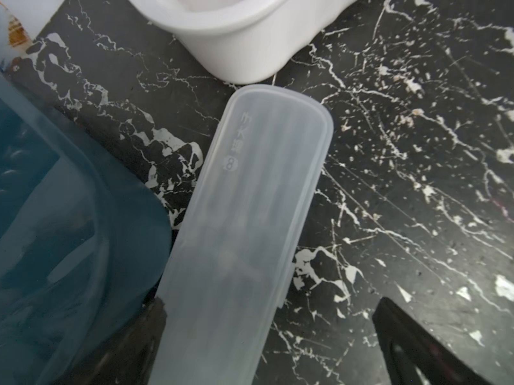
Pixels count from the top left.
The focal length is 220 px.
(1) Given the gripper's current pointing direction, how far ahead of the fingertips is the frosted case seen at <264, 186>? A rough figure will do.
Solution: Approximately 7cm.
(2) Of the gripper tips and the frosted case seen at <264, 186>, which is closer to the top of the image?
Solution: The frosted case seen at <264, 186>.
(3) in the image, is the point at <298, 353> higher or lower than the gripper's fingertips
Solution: Lower.
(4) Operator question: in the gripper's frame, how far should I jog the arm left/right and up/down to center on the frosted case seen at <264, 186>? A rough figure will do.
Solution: 1cm to the left, then 2cm up.
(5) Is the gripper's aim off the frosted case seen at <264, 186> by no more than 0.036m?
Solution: Yes.
